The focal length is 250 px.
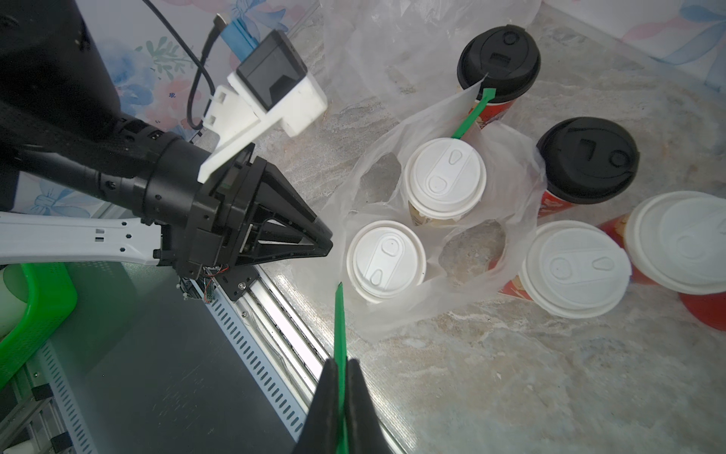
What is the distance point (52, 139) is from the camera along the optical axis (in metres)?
0.136

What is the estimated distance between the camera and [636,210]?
0.835ft

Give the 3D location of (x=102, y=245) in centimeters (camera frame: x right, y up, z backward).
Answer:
(-32.1, -2.3, -33.4)

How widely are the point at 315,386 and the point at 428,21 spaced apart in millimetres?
625

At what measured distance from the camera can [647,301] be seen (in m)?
0.370

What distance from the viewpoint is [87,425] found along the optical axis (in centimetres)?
50.4

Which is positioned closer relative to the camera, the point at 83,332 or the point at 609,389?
the point at 609,389

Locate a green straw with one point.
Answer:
(339,322)

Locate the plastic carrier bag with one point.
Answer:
[506, 165]

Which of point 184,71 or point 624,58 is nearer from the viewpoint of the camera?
point 624,58

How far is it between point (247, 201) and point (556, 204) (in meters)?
0.335

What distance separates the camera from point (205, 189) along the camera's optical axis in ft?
0.522

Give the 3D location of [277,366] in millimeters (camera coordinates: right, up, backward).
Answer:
(-124, -233, -457)

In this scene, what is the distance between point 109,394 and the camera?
0.510 meters

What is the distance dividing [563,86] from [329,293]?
0.545 m

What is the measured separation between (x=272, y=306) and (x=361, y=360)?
18.8 centimetres

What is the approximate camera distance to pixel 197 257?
169 millimetres

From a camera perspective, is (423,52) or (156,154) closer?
(156,154)

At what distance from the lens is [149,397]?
492 millimetres
